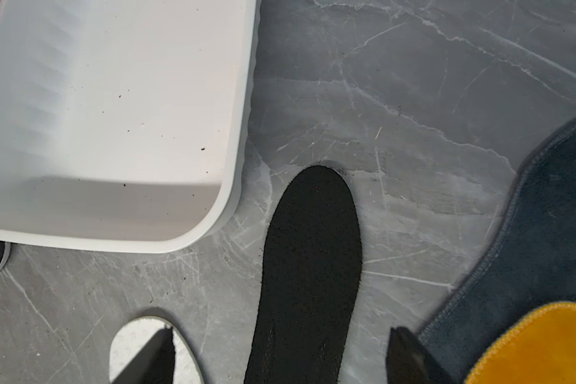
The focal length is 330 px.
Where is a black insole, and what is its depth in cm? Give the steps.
Pixel: (313, 258)
Endpoints: (258, 309), (348, 325)
Apparent size = √((348 - 258)² + (325 - 309)²) = 91 px
Actual size ≈ 7.1 cm
Distance = focal length · actual size / apparent size = 330 · 7.1 / 91 = 25.7 cm
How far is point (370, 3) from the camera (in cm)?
32.0
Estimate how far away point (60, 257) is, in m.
0.314
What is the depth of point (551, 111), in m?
0.269
